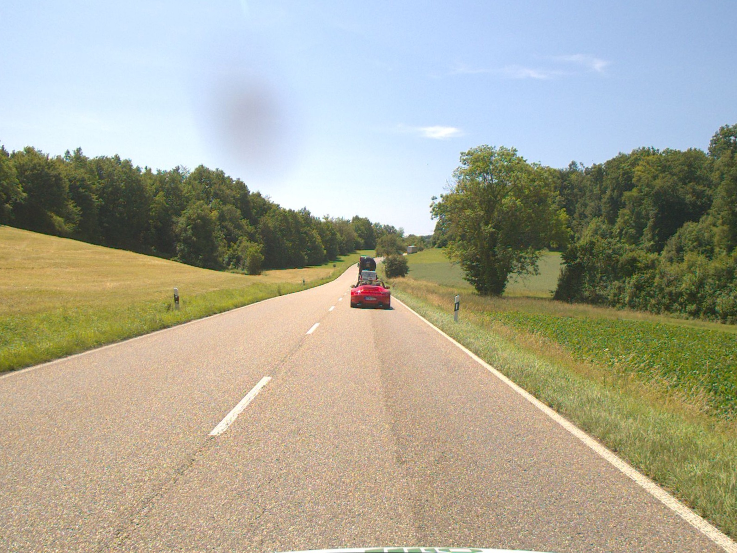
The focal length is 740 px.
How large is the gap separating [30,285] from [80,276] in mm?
9602

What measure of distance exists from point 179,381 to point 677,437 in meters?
6.56

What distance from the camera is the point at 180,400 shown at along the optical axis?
351 inches

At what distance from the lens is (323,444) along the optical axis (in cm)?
677

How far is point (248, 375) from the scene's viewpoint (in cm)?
1119

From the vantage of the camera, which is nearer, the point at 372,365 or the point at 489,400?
the point at 489,400

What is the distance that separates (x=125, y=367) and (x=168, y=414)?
13.1ft

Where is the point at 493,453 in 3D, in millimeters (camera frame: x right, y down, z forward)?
(1090, 1479, 6495)

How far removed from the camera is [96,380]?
33.9 ft

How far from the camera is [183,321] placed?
69.9 ft

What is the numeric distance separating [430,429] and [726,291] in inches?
3137

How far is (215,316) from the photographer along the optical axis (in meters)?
24.8

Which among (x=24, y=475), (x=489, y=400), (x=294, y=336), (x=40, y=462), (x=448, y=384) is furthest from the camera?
(x=294, y=336)

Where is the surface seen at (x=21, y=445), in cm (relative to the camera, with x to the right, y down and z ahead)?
(-303, 140, 656)

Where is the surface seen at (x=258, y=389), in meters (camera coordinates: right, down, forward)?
(-1.45, 1.43, 9.90)

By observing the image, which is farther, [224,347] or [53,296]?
[53,296]

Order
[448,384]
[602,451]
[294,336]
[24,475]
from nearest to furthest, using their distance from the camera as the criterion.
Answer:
[24,475] < [602,451] < [448,384] < [294,336]

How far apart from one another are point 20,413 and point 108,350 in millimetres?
6141

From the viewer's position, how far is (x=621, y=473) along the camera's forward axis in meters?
5.90

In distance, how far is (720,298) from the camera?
3093 inches

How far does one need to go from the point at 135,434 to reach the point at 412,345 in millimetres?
9797

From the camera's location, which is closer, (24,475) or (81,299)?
(24,475)

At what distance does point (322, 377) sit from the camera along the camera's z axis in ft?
36.8
